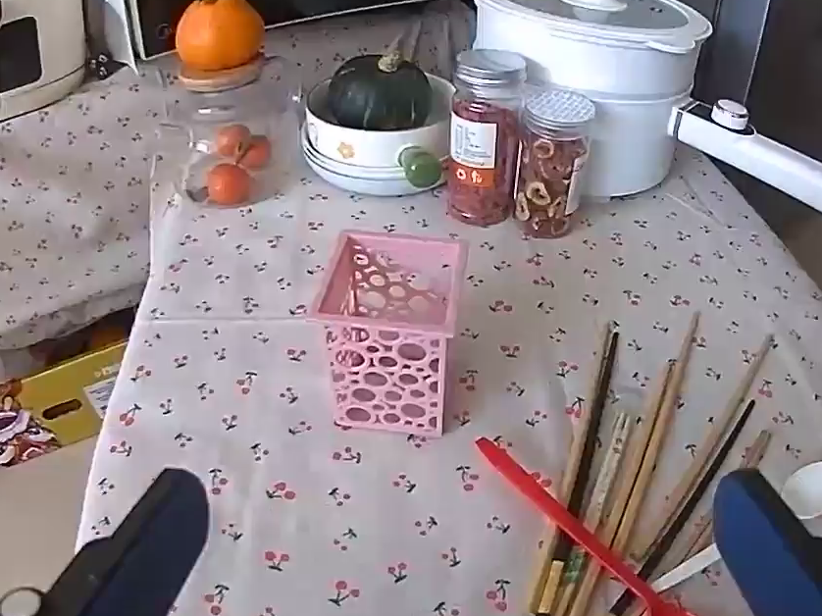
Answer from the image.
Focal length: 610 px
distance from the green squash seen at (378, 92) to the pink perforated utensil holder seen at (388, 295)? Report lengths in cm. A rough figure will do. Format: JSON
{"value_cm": 23}

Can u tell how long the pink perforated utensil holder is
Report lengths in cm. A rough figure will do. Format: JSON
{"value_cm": 12}

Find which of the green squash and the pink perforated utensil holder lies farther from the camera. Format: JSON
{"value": "green squash"}

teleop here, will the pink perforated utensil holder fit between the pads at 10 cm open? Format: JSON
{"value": true}

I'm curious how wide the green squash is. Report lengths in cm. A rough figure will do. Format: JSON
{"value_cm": 10}

